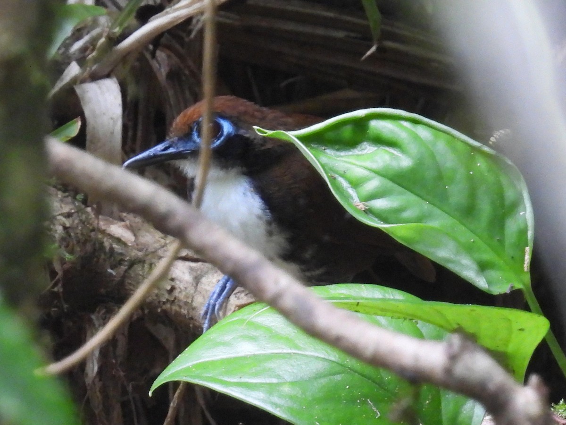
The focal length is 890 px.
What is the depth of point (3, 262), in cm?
15.2
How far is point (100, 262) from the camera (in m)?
0.323
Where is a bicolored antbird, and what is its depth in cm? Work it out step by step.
Location: (273, 198)
Edge pixels: (173, 123), (432, 279)
Size in pixels = sqrt((432 - 173)^2 + (279 - 123)^2) = 302 px
Physical size ≈ 11.5 cm
Depth = focal length * physical size / size in pixels = 890 * 11.5 / 302 = 33.9 cm
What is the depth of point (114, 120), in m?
0.342
